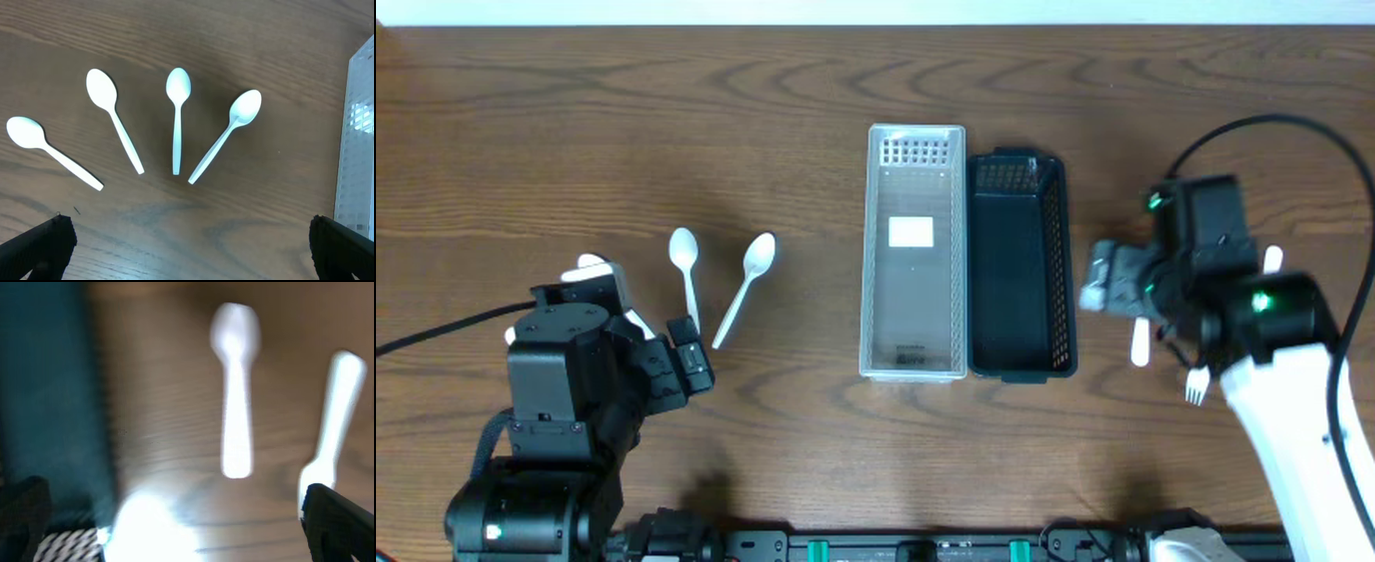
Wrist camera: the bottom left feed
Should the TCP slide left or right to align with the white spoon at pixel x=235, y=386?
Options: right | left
right
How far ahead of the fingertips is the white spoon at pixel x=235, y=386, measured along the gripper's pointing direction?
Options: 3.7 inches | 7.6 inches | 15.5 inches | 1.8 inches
7.6 inches
